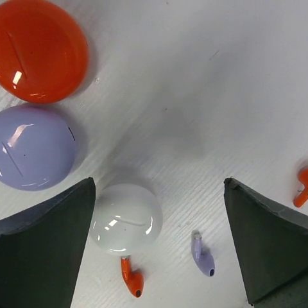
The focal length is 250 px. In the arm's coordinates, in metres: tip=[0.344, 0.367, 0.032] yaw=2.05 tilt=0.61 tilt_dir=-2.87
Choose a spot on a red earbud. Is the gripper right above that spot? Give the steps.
Red earbud: pixel (130, 277)
Where the gripper would land: (155, 172)
Error right in the image ~ -0.020 m
Error up in the image ~ -0.082 m
Image right, in the arm's axes = (cos(yaw), sin(yaw)) = (cos(2.05), sin(2.05)) = (-0.461, 0.887)
Image up, in the arm's axes = (-sin(yaw), cos(yaw)) = (-0.887, -0.461)
Move = error right * image right + error up * image up = -0.020 * (-0.461, 0.887) + (-0.082) * (-0.887, -0.461) = (0.082, 0.020) m
New position = tip + move = (0.344, 0.367) + (0.082, 0.020) = (0.426, 0.387) m
Distance to move = sqrt(0.082**2 + 0.020**2) = 0.084 m
Lined up (within 0.02 m)? 0.084 >= 0.02, so no
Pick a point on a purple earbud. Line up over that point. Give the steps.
Purple earbud: pixel (201, 257)
Where the gripper would land: (155, 172)
Error right in the image ~ 0.034 m
Error up in the image ~ -0.069 m
Image right, in the arm's axes = (cos(yaw), sin(yaw)) = (cos(2.05), sin(2.05)) = (-0.461, 0.887)
Image up, in the arm's axes = (-sin(yaw), cos(yaw)) = (-0.887, -0.461)
Move = error right * image right + error up * image up = 0.034 * (-0.461, 0.887) + (-0.069) * (-0.887, -0.461) = (0.046, 0.062) m
New position = tip + move = (0.344, 0.367) + (0.046, 0.062) = (0.390, 0.429) m
Distance to move = sqrt(0.046**2 + 0.062**2) = 0.077 m
Already lined up (within 0.02 m)? 0.077 >= 0.02, so no
